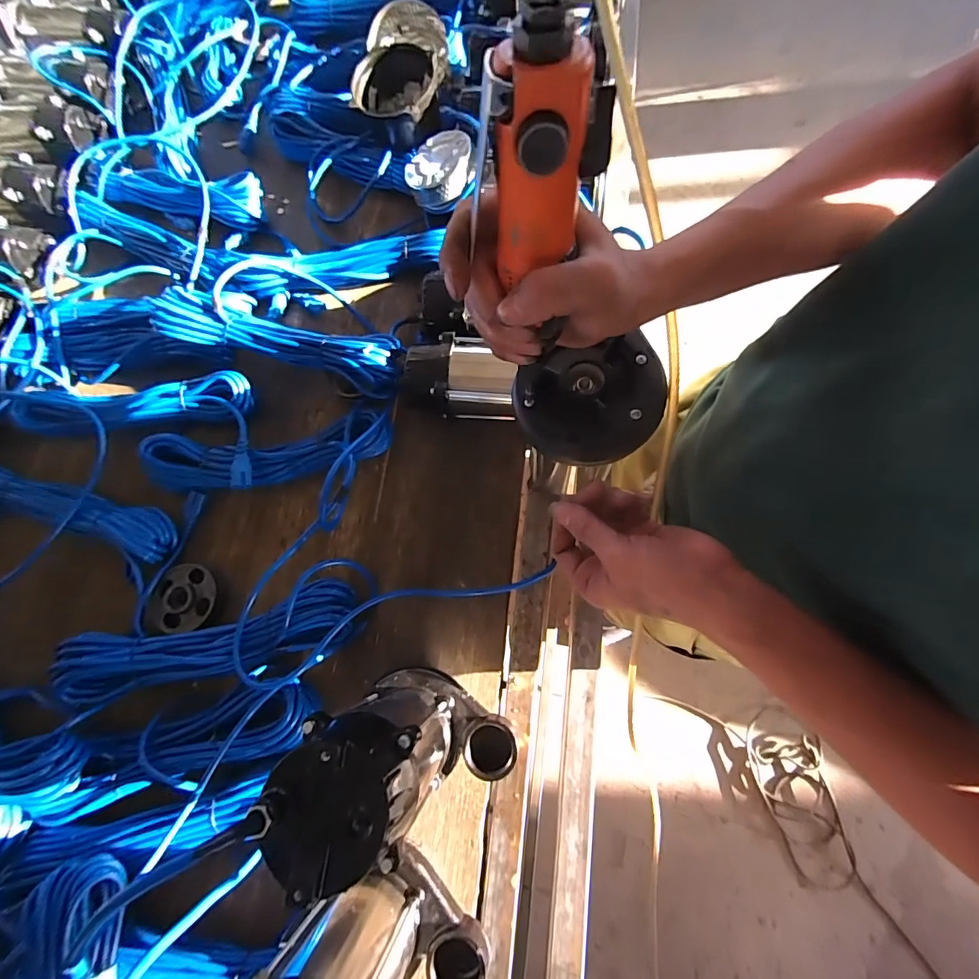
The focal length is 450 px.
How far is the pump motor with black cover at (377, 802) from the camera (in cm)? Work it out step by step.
Opposite edges: (275, 881), (504, 719)
Real size ≈ 23.5 cm
Apparent size = √((504 − 275)² + (881 − 719)²) = 281 px
Distance = focal length × real size ÷ apparent size = 450 × 23.5 ÷ 281 = 37.6 cm
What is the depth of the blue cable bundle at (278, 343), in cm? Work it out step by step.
Opposite edges: (151, 313), (398, 371)
Real size ≈ 33.7 cm
Apparent size = √((398 − 151)² + (371 − 313)²) = 254 px
Distance = focal length × real size ÷ apparent size = 450 × 33.7 ÷ 254 = 59.7 cm
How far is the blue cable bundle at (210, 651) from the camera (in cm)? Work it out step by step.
Opposite edges: (51, 679), (357, 605)
Real size ≈ 37.5 cm
Apparent size = √((357 − 51)² + (679 − 605)²) = 315 px
Distance = focal length × real size ÷ apparent size = 450 × 37.5 ÷ 315 = 53.6 cm
